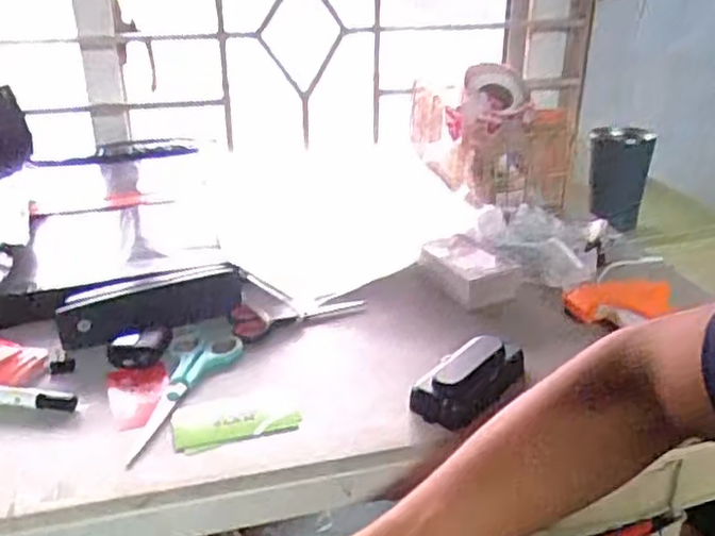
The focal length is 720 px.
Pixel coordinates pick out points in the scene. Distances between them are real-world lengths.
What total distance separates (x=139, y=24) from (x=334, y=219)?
17.93 inches

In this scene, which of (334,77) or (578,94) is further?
(578,94)

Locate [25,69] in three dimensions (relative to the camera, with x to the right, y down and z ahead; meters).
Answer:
(-0.467, -0.279, 1.012)

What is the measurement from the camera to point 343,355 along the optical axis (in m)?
0.628

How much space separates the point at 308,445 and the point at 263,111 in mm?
688

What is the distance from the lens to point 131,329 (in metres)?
0.635

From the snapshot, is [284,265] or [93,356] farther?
[284,265]

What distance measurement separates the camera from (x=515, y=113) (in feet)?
2.907

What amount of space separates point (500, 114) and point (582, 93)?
1.307ft

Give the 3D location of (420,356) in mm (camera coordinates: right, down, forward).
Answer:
(54, 75, 611)

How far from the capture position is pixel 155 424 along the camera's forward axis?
1.790 ft

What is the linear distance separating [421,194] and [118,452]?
0.911 m

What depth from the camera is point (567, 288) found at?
0.684m

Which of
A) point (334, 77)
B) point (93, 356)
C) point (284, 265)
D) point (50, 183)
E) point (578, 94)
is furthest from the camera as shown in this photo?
point (284, 265)

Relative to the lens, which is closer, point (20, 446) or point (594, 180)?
point (20, 446)

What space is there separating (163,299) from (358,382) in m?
0.207

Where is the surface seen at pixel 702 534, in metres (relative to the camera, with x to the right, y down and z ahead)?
(0.595, 0.460, 1.243)

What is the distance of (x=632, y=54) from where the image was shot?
47.98 inches

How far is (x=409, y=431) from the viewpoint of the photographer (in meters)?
0.530

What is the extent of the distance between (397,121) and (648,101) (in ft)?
1.520

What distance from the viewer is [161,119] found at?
3.481 ft

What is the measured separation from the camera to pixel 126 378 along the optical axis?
23.76 inches

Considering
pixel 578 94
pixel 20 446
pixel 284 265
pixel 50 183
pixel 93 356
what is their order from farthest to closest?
pixel 284 265 → pixel 578 94 → pixel 50 183 → pixel 93 356 → pixel 20 446
